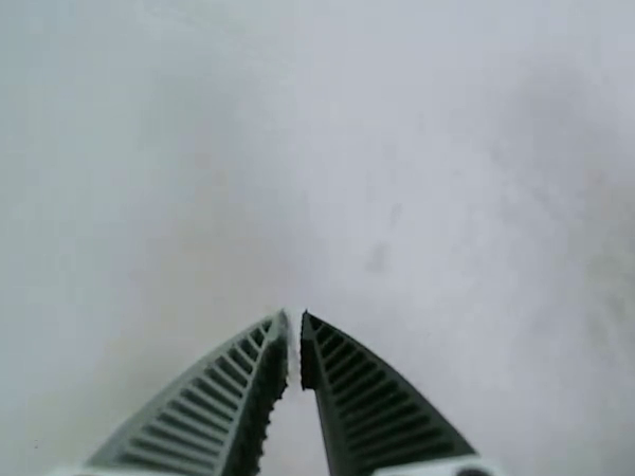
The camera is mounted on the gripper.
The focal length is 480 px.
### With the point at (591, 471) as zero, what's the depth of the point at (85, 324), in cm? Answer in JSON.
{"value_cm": 5.5}

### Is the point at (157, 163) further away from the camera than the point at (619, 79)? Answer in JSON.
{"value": true}

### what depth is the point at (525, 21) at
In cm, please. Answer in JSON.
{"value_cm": 22.3}

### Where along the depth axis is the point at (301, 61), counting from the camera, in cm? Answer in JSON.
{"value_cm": 24.0}

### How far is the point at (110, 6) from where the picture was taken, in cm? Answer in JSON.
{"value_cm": 27.5}

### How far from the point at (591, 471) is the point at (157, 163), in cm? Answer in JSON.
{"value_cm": 22.5}

